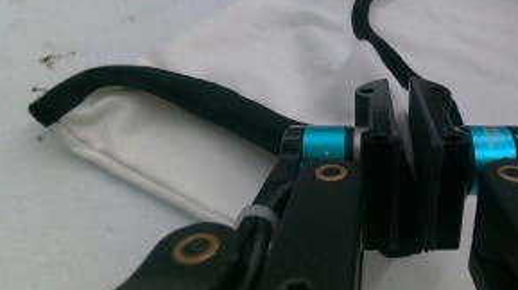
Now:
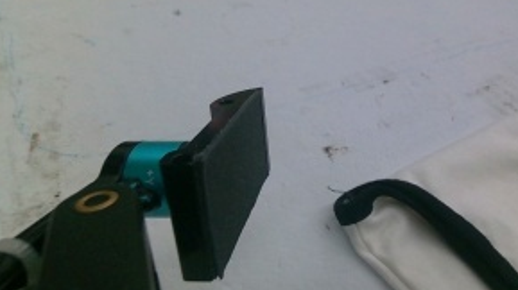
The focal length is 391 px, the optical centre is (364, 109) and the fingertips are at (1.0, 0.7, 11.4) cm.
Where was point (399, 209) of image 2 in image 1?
[125, 96]
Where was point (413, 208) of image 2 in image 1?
[143, 90]
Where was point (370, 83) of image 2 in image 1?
out of view
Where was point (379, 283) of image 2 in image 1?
[103, 177]
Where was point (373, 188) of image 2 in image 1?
[83, 79]
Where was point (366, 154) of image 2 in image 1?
[101, 54]
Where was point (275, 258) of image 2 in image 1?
out of view
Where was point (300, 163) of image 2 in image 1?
[5, 81]
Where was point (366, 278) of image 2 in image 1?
[89, 176]
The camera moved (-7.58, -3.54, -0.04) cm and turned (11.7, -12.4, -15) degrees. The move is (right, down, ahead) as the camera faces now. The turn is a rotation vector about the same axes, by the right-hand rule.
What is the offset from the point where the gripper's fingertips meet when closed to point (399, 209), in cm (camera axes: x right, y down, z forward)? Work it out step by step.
Same point in image 1: (125, 96)
Lens distortion: small
Without the rotation = (125, 96) rotated by (-11.7, 12.4, 15) degrees = (229, 128)
Parallax in x = 229 - 399 = -170 px
Pixels from centre = 229 - 364 = -135 px
Depth = (focal length * move right - pixels from centre * move ahead) / parallax = (391 * (-7.58) - (-135) * (-0.04)) / (-170) = (-2963.78 - 5.4) / (-170) = -2969.18 / (-170) = 17.5 cm
Right of the camera = (x - centre x) * depth / focal length = (399 - 364) * 17.5 / 391 = 1.6 cm
Down from the camera = (y - centre y) * depth / focal length = (209 - 109) * 17.5 / 391 = 4.5 cm
Offset = (right, down, depth) - fingertips = (1.6, 4.5, 17.5) - (1.0, 0.7, 11.4) = (0.6, 3.8, 6.1) cm
Between the fingers? no
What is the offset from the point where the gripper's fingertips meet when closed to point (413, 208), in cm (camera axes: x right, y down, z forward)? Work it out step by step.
Same point in image 1: (143, 90)
Lens distortion: small
Without the rotation = (143, 90) rotated by (-11.7, 12.4, 15) degrees = (245, 126)
Parallax in x = 245 - 413 = -168 px
Pixels from centre = 245 - 364 = -119 px
Depth = (focal length * move right - pixels from centre * move ahead) / parallax = (391 * (-7.58) - (-119) * (-0.04)) / (-168) = (-2963.78 - 4.76) / (-168) = -2968.54 / (-168) = 17.7 cm
Right of the camera = (x - centre x) * depth / focal length = (413 - 364) * 17.7 / 391 = 2.2 cm
Down from the camera = (y - centre y) * depth / focal length = (208 - 109) * 17.7 / 391 = 4.5 cm
Offset = (right, down, depth) - fingertips = (2.2, 4.5, 17.7) - (1.0, 0.7, 11.4) = (1.2, 3.8, 6.3) cm
Between the fingers? no
